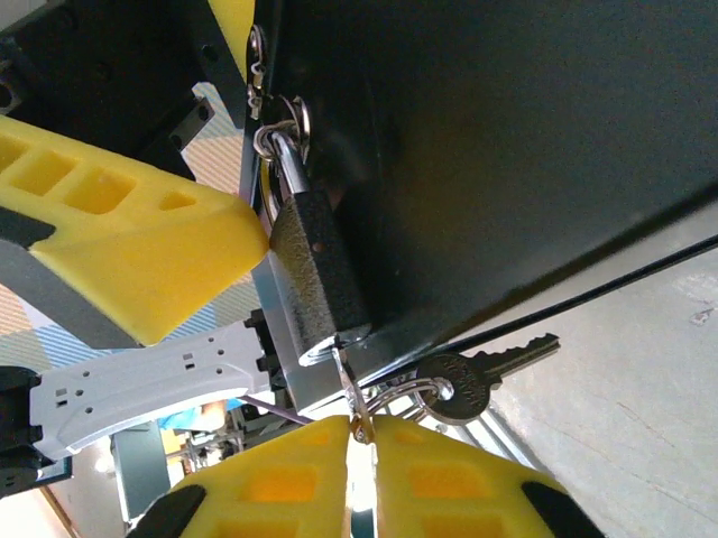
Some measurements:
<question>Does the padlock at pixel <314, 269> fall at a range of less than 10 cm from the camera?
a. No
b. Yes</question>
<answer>b</answer>
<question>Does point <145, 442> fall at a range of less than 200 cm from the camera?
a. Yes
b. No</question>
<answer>a</answer>
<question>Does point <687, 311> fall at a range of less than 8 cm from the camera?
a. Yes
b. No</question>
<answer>b</answer>
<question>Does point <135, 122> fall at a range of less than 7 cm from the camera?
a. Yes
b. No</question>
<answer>b</answer>
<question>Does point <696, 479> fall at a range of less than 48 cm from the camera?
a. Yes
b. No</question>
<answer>a</answer>
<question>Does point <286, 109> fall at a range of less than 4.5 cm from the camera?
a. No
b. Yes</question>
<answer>a</answer>
